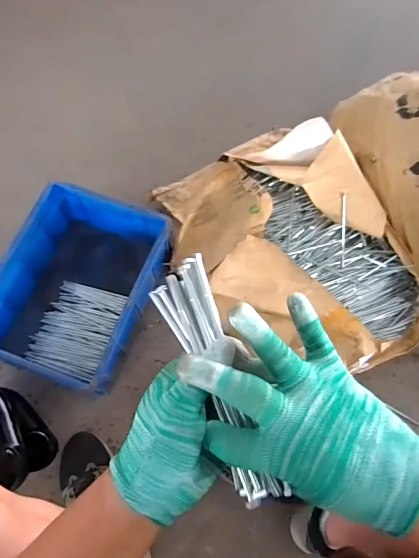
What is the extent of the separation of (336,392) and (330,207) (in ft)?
2.171

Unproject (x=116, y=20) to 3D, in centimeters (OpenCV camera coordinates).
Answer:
(-37.7, -104.0, 157.2)

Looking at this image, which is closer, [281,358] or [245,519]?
[281,358]

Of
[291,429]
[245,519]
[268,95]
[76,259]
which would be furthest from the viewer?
[268,95]

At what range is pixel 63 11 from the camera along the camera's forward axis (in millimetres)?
1534

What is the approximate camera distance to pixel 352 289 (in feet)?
2.896

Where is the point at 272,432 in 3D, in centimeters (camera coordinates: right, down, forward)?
(4.3, 10.6, 24.6)

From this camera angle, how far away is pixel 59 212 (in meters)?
0.854

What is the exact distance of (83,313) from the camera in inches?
34.04

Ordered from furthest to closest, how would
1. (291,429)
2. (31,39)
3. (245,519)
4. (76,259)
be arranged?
(31,39) → (76,259) → (245,519) → (291,429)

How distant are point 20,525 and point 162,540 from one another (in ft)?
1.626

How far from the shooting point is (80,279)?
0.888m

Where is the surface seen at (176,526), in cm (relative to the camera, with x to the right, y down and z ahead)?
(-6.8, 50.4, 71.8)

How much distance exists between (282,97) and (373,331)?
746 mm

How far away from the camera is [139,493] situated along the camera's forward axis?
25.4 cm

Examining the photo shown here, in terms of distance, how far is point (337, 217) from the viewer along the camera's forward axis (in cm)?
85.8

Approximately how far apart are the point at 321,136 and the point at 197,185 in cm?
30.4

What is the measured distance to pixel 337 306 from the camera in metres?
0.796

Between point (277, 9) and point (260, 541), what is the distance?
1.609 m

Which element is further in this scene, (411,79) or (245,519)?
(411,79)

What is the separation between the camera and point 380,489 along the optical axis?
9.24 inches

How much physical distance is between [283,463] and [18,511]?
267 millimetres

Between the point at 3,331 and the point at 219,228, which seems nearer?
the point at 3,331
